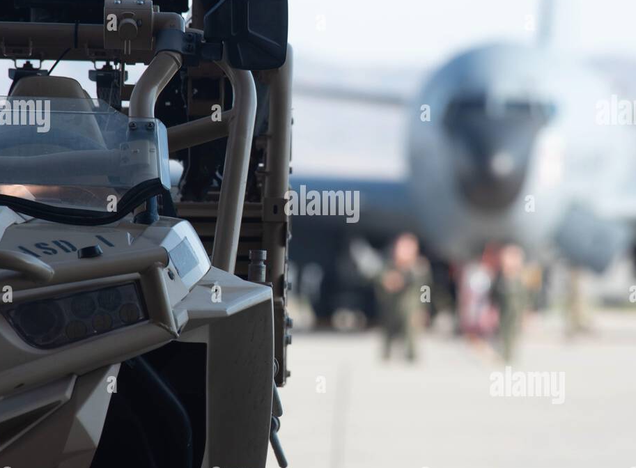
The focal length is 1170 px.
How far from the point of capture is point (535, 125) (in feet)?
61.6

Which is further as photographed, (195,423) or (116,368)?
(195,423)

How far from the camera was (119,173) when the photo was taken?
10.3 ft

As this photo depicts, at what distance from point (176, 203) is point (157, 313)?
210 centimetres

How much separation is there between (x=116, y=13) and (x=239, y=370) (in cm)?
116

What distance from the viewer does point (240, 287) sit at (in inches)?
124

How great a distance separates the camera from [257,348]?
3053mm

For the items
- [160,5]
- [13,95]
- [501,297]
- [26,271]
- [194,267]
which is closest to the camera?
[26,271]

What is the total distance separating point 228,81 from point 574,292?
771 inches

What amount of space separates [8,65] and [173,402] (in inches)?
77.8

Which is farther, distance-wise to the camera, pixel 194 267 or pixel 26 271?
pixel 194 267

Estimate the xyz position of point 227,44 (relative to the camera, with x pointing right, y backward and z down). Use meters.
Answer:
(-0.26, -3.39, -0.55)

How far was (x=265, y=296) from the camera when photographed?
3.15m

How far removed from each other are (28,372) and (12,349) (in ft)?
0.20

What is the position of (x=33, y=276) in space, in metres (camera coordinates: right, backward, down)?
(-0.57, -2.33, 0.08)

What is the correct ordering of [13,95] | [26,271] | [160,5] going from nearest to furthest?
[26,271] → [13,95] → [160,5]

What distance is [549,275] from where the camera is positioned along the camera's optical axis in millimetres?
24623

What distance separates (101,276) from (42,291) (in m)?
0.13

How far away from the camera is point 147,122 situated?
3.24m

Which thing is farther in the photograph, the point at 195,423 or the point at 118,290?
the point at 195,423

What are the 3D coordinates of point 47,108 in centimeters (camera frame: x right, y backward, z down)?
(-78, -340, -36)

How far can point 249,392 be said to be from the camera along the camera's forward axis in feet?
10.1

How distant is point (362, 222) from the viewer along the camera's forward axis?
78.4ft
